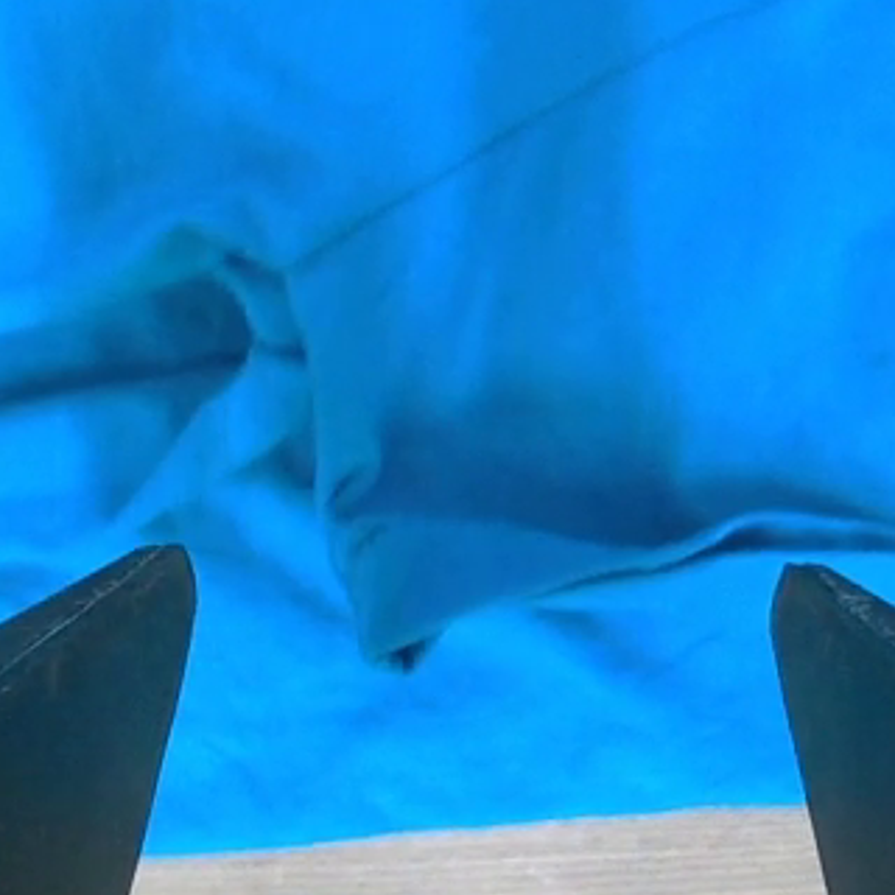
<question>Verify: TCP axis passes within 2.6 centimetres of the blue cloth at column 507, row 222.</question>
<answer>Yes.</answer>
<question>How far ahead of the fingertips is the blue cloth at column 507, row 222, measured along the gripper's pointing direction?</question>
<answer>Approximately 6.4 centimetres.</answer>
